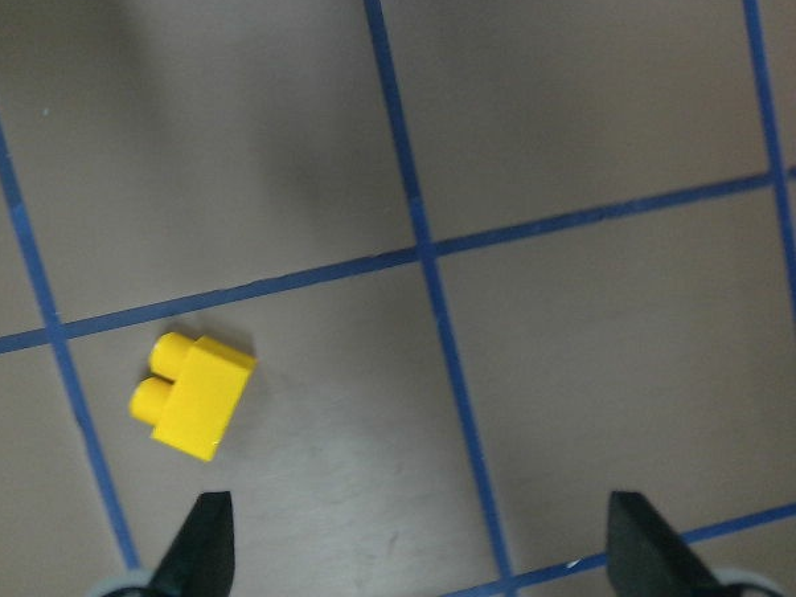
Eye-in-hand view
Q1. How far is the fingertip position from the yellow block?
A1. about 241mm

